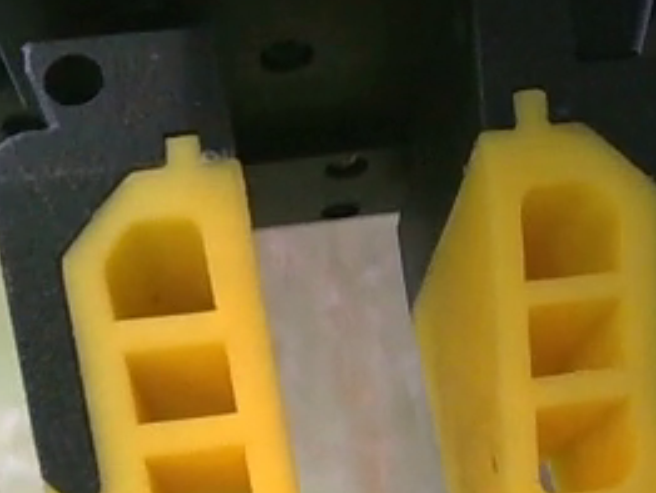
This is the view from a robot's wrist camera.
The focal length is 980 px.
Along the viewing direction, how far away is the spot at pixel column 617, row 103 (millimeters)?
108
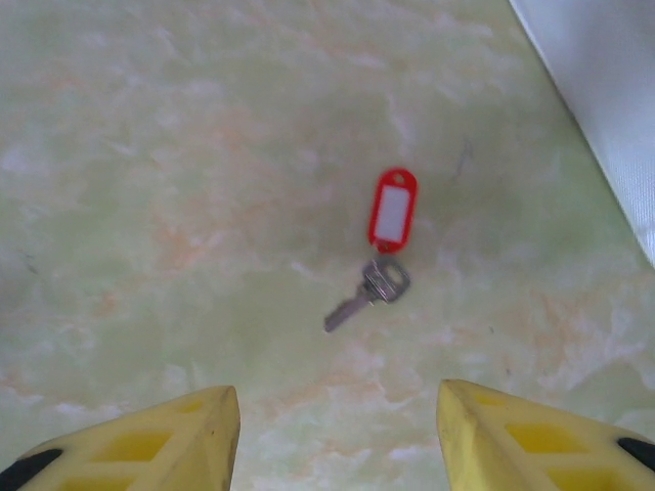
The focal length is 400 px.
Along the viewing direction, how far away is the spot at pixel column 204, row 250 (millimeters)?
222
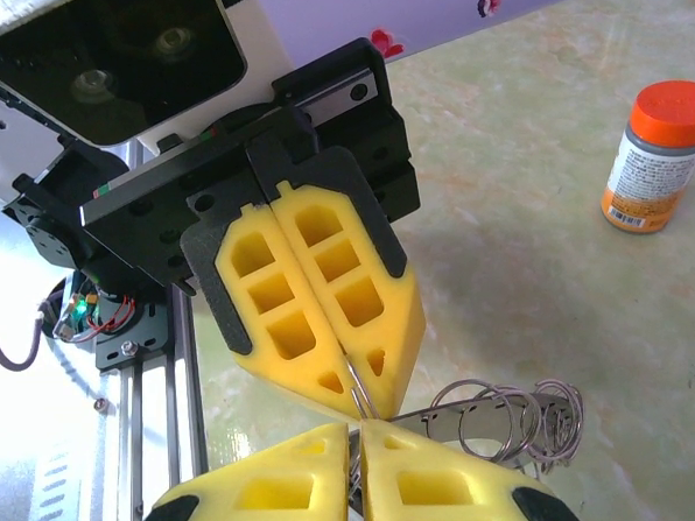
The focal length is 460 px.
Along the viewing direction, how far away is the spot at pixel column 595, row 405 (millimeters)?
301
